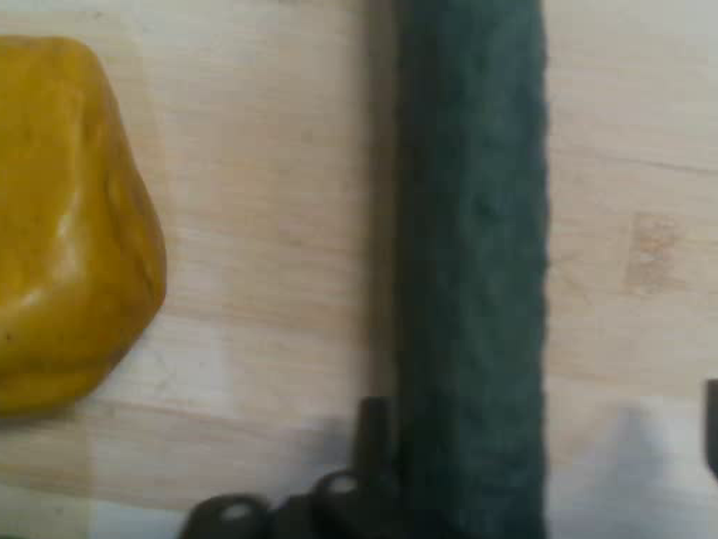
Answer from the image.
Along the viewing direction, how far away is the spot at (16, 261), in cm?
18 centimetres.
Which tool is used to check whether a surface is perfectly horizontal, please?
A spirit level
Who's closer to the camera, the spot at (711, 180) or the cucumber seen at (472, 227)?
The cucumber seen at (472, 227).
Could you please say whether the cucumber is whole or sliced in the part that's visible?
Unsliced
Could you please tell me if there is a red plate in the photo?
No, there is no red plate in view.
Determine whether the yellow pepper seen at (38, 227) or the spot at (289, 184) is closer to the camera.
The yellow pepper seen at (38, 227).
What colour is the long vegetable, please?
Dark green
